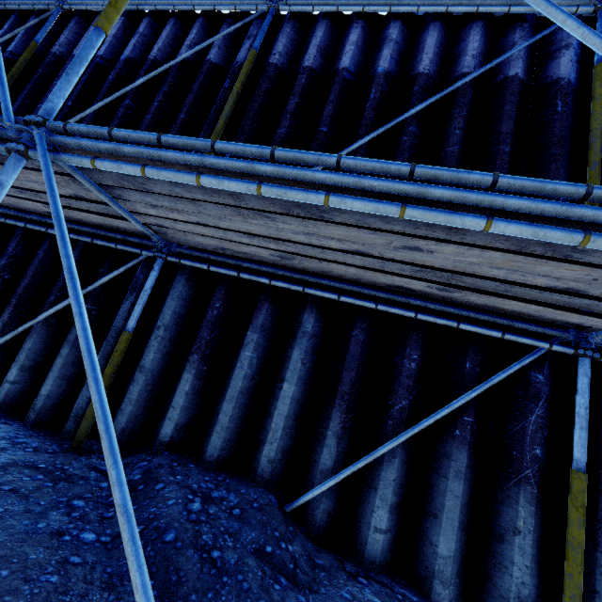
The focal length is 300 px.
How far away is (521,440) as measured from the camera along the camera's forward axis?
7.85 feet

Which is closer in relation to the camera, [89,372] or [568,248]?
[89,372]

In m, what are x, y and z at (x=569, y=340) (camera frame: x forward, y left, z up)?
(2.43, -2.17, -0.32)

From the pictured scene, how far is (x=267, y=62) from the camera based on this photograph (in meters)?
4.22

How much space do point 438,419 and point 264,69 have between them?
15.9 ft

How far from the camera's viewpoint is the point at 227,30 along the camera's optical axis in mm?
4387

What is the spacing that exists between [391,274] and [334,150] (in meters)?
2.11

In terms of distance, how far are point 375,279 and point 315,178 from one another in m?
1.28

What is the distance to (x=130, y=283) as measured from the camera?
3.58m

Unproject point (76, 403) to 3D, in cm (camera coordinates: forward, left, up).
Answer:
(312, 232, -106)

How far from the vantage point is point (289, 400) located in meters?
2.75

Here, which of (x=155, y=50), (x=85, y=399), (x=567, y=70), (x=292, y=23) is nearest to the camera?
(x=85, y=399)

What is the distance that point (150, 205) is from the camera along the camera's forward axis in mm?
2480

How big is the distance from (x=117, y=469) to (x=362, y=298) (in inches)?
90.6

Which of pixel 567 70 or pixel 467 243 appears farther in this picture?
pixel 567 70

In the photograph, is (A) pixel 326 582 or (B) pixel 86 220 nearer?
(A) pixel 326 582

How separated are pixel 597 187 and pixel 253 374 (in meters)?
2.67

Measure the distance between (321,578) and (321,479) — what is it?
0.63 m

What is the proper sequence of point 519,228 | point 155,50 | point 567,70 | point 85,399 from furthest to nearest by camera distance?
point 155,50 → point 567,70 → point 85,399 → point 519,228

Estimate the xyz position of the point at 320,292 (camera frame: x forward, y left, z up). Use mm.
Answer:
(2871, -184, 85)

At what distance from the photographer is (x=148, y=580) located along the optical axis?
3.40 ft

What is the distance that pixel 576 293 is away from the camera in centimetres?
195

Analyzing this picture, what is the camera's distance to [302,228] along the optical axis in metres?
2.11
